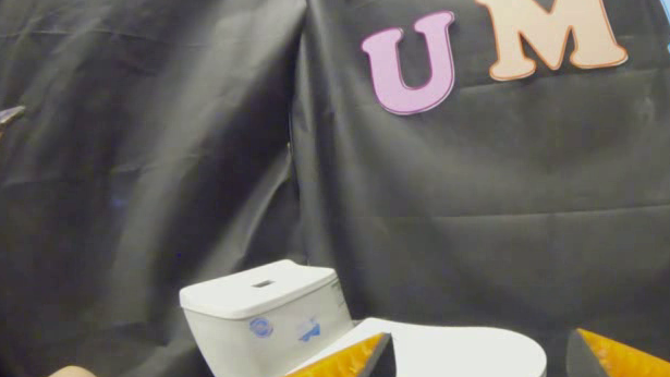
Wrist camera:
camera to the point at (230,27) distance pls
Answer: 999 millimeters.
Tell me how much more distant the point at (498,231) is than the point at (583,193).
Answer: 124 millimeters.
How far is the point at (390,36) located from the point at (631,220)?
Answer: 882 millimeters.
For the log: distance between the point at (498,231) and the point at (534,47)?
Answer: 546 millimeters.
Estimate the real-world distance between the point at (583,193) and the point at (358,63).
Answer: 764 millimeters.
